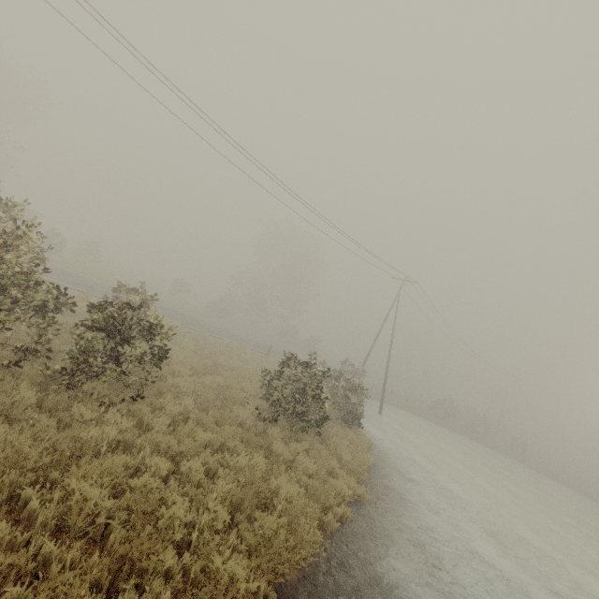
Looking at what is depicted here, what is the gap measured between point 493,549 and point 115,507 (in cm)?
1164

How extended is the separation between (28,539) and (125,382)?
5100 mm

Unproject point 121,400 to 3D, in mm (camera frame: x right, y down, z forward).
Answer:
(-4307, 2430, 7234)

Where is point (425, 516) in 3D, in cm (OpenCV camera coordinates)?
(409, 704, 973)

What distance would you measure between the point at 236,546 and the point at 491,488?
20453 mm

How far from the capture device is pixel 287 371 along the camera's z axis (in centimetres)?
1066

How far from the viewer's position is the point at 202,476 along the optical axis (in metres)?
5.80

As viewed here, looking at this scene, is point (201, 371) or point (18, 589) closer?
point (18, 589)

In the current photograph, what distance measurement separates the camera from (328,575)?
5.35m

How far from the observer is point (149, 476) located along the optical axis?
213 inches

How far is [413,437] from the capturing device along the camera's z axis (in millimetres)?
22641

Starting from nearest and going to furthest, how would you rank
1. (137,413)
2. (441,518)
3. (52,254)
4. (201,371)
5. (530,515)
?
(137,413)
(441,518)
(201,371)
(530,515)
(52,254)

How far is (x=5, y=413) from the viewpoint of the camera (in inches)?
214

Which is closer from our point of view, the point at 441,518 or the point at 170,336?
the point at 170,336

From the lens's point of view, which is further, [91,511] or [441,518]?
[441,518]

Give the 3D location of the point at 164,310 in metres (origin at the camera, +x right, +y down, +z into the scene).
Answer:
(-10.99, 0.87, 24.33)

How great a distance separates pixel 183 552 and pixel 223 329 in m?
25.4

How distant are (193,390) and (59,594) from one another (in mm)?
8042

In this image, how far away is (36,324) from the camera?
6945mm

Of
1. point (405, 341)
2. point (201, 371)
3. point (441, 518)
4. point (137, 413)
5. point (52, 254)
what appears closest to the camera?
point (137, 413)

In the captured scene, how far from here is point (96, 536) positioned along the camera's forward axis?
406 cm
